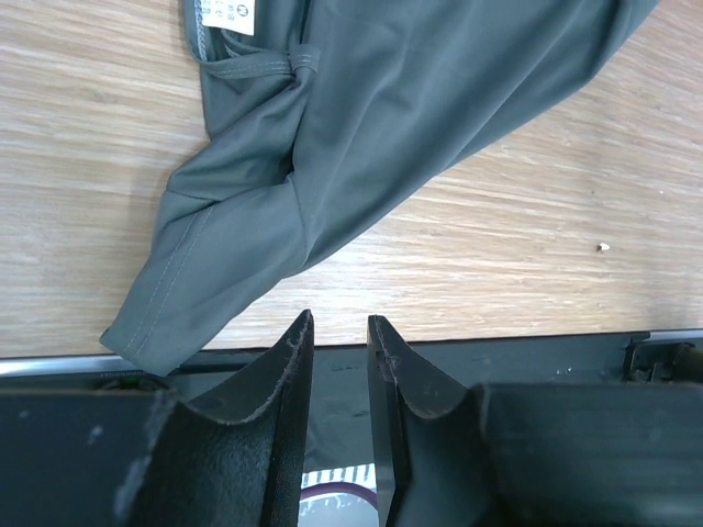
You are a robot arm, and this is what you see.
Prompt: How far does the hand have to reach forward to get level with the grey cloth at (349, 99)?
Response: 19.1 cm

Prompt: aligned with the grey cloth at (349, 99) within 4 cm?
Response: yes

